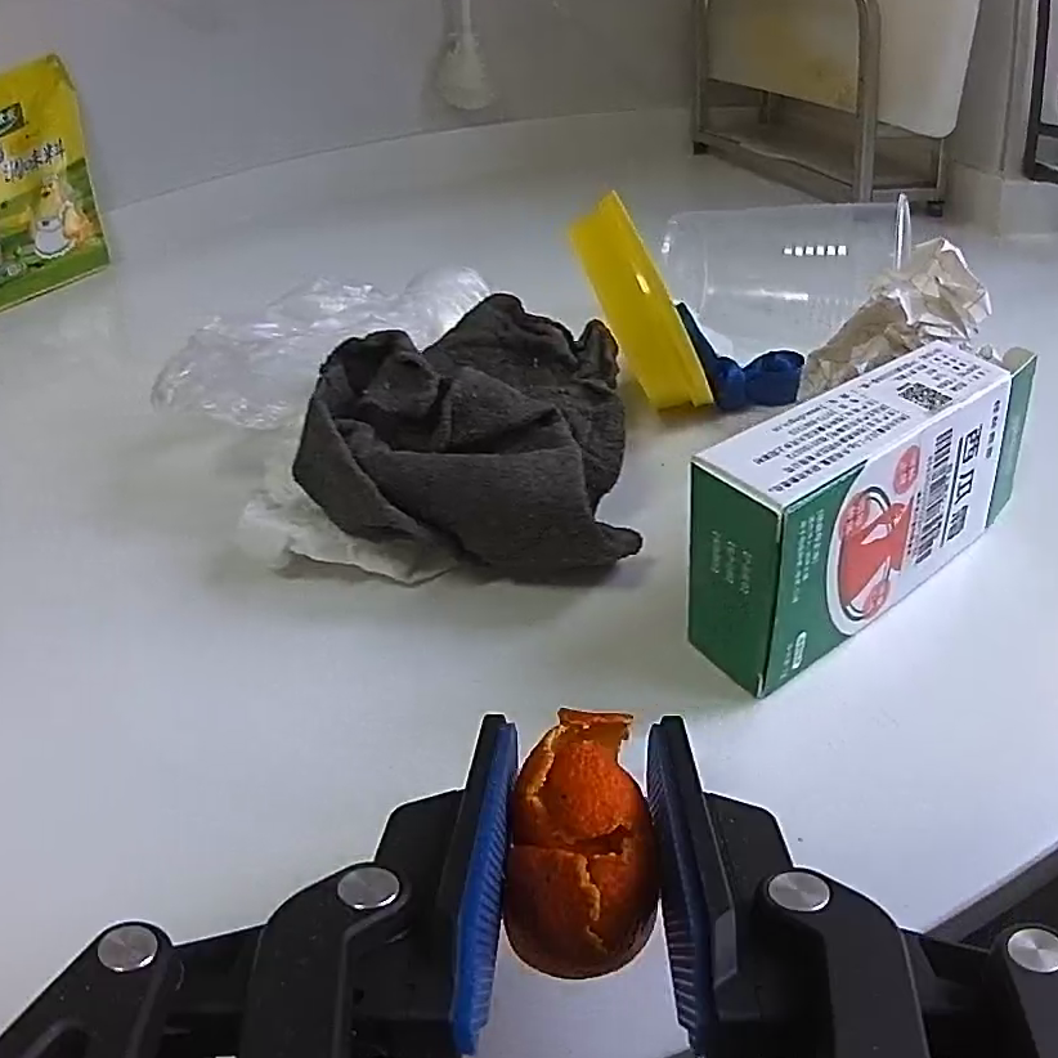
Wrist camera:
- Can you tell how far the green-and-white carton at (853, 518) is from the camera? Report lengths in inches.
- About 6.2 in
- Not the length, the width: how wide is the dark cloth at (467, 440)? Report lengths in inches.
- About 3.3 in
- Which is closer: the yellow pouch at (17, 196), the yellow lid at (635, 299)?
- The yellow lid
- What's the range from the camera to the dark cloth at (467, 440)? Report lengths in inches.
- About 7.9 in
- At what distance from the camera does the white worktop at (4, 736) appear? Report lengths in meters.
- About 0.163 m
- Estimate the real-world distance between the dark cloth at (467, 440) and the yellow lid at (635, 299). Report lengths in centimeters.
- About 6.6 cm
